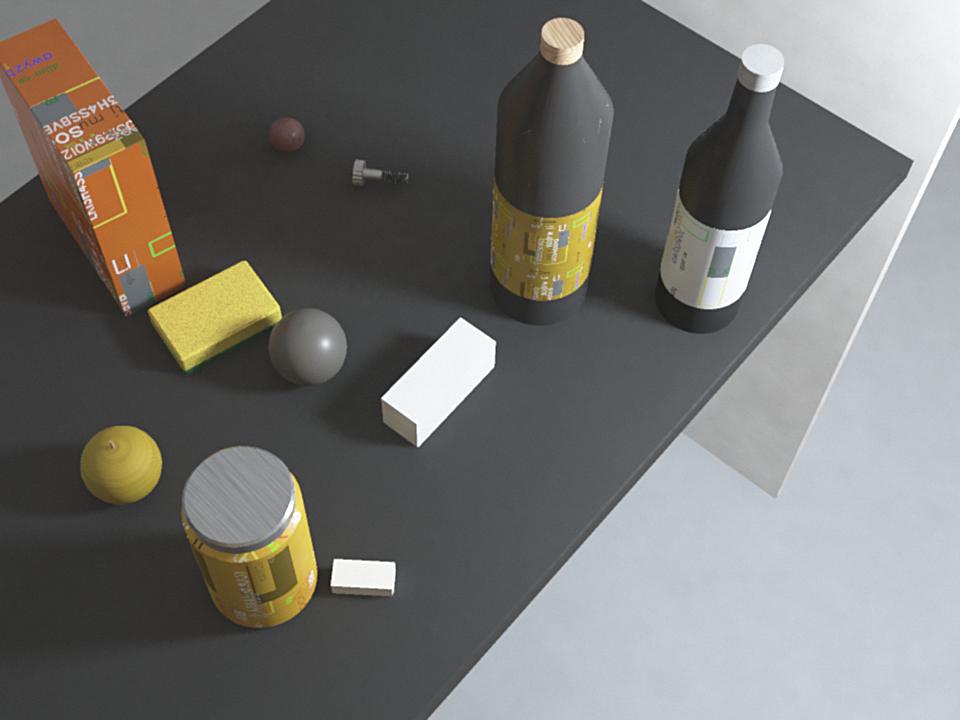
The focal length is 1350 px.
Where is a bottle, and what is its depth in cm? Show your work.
Location: (548, 180)
Edges: (495, 163), (603, 179)
Size in the image = √((603 − 495)² + (179 − 163)²) = 109 px
Actual size ≈ 8.5 cm
Distance from the camera = focal length × actual size ÷ size in the image = 1350 × 8.5 ÷ 109 = 105.3 cm
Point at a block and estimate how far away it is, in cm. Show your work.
Location: (363, 577)
Edges: (332, 576), (393, 579)
Size in the image = √((393 − 332)² + (579 − 576)²) = 61 px
Actual size ≈ 4.8 cm
Distance from the camera = focal length × actual size ÷ size in the image = 1350 × 4.8 ÷ 61 = 106.2 cm
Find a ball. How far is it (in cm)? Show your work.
Location: (307, 347)
Edges: (280, 319), (334, 374)
Size in the image = √((334 − 280)² + (374 − 319)²) = 77 px
Actual size ≈ 6.4 cm
Distance from the camera = focal length × actual size ÷ size in the image = 1350 × 6.4 ÷ 77 = 112.2 cm
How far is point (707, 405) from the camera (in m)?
1.940
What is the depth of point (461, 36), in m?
1.380
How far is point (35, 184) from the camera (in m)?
1.269
